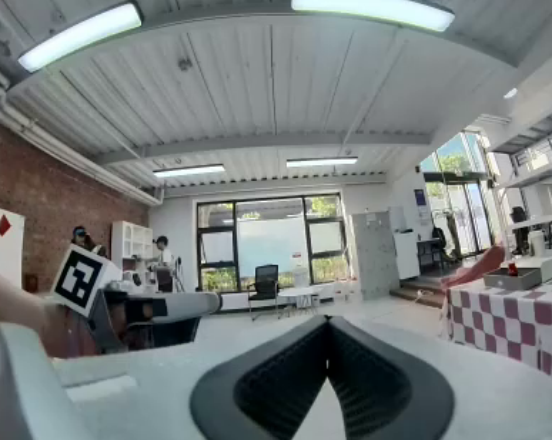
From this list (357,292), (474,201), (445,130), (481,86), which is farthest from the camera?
(474,201)

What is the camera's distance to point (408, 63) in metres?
1.667

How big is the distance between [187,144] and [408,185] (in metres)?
5.049

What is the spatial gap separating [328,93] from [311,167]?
2.244 m

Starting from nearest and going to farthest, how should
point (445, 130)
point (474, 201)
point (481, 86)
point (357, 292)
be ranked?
point (481, 86) < point (445, 130) < point (357, 292) < point (474, 201)

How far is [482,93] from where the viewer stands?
1.696 metres

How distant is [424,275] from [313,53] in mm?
4717

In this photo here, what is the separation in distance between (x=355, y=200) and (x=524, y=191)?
3.598 m

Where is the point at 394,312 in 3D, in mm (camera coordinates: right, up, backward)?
(1789, -1503, -2912)

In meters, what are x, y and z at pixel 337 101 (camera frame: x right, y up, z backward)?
(0.712, 1.491, -2.405)

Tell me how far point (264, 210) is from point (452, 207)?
5152mm

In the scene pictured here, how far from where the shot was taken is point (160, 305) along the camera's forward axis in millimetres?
220

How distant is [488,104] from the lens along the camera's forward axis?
1684mm

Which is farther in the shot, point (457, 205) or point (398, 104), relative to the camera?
point (457, 205)

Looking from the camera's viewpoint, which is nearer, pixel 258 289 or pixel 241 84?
pixel 241 84

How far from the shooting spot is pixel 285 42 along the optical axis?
1.617 m

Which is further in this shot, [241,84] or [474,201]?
[474,201]

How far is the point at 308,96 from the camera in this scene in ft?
7.640

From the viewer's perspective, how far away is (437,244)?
4399 mm

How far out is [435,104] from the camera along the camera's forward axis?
2232 millimetres

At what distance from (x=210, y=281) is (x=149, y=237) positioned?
1652 mm

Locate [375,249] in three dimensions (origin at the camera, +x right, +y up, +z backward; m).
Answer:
(2.080, -0.660, -4.211)

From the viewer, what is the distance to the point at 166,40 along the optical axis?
153.9 centimetres
